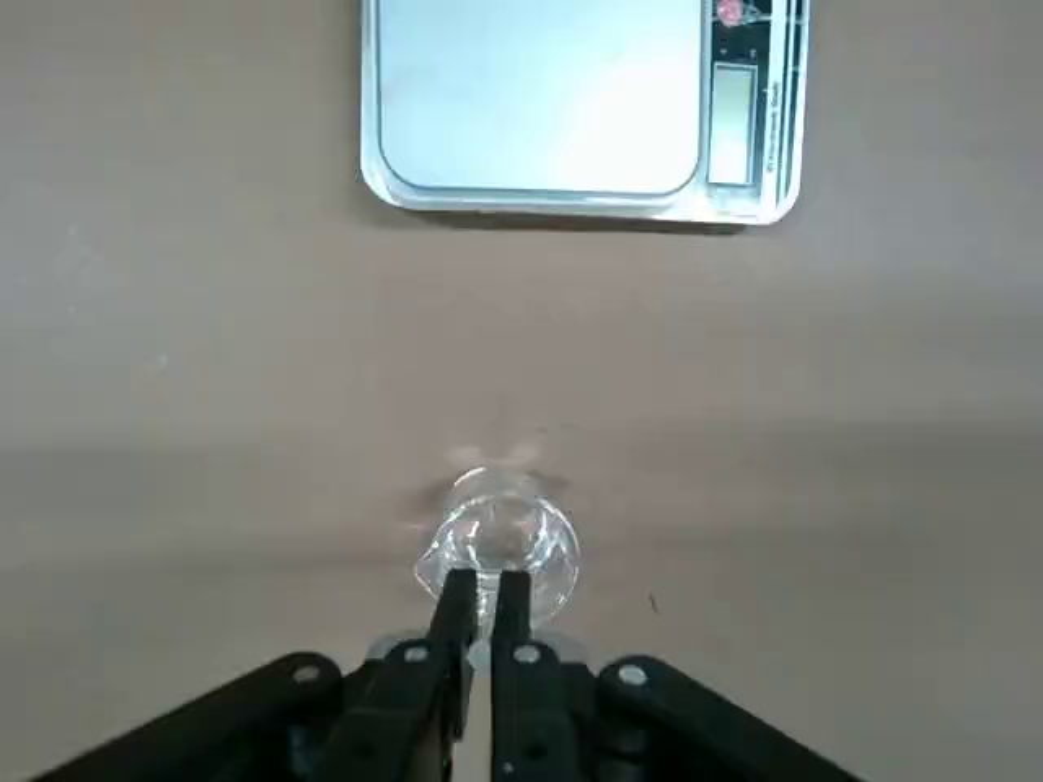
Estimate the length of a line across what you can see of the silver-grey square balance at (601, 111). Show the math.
Real span ~ 20.1 cm
Opposite edges: (362, 111), (804, 111)
Apparent span = 804 - 362 = 442 px
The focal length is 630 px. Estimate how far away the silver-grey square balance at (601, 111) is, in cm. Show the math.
Distance = focal length * real span / apparent span = 630 * 20.1 / 442 = 28.6 cm
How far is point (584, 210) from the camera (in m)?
0.282
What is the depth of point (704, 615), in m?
0.334
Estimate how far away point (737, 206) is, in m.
0.295
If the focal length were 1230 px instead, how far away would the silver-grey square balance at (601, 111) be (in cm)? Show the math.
Distance = focal length * real span / apparent span = 1230 * 20.1 / 442 = 55.9 cm
